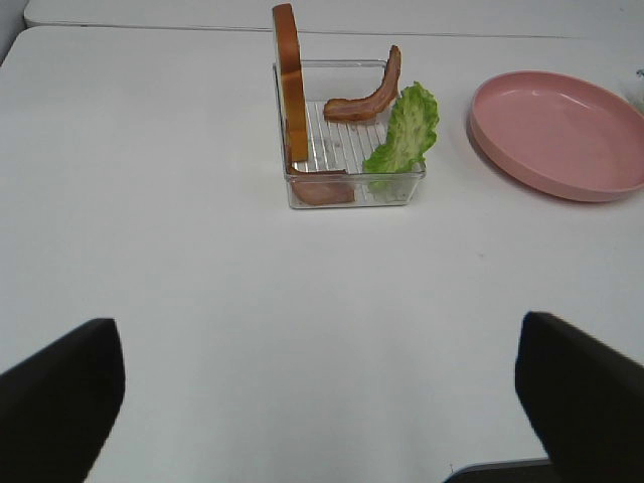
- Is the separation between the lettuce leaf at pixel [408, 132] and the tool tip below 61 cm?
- yes
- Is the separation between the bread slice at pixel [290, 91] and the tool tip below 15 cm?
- no
